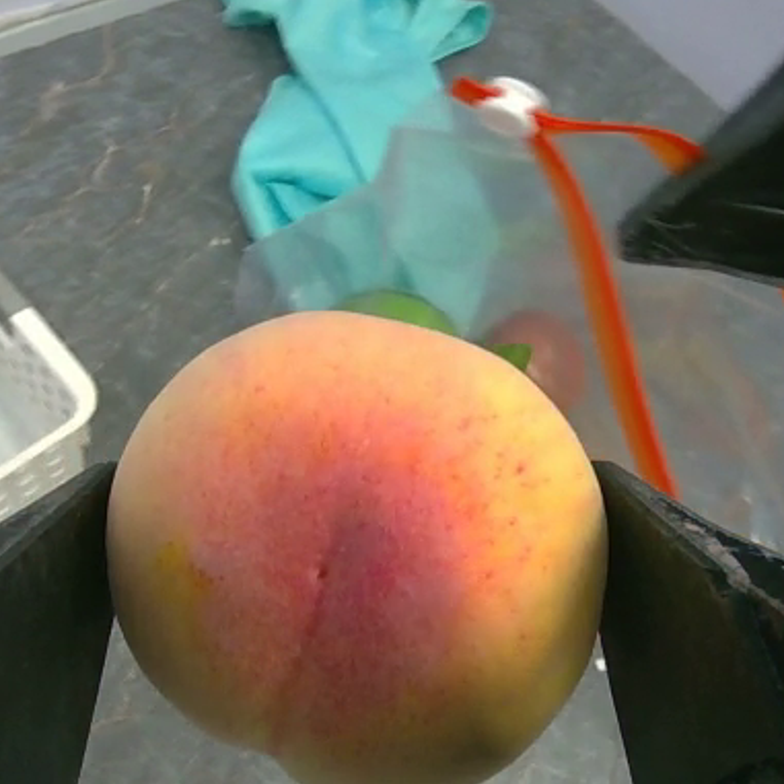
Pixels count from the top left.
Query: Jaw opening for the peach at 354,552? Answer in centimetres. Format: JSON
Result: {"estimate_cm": 7}
